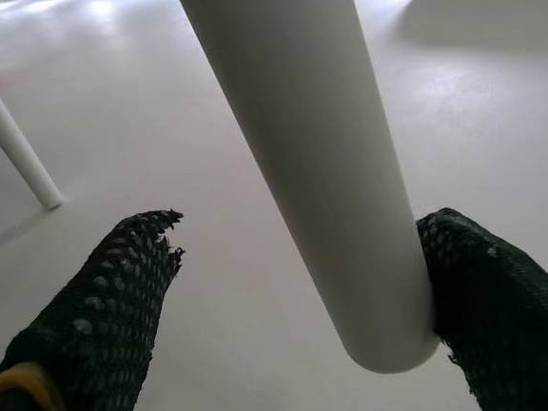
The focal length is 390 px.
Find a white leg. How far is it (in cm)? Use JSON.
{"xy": [282, 38], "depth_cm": 5.8}
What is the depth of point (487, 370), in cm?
6.7
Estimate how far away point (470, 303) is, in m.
0.070
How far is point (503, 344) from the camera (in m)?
0.063
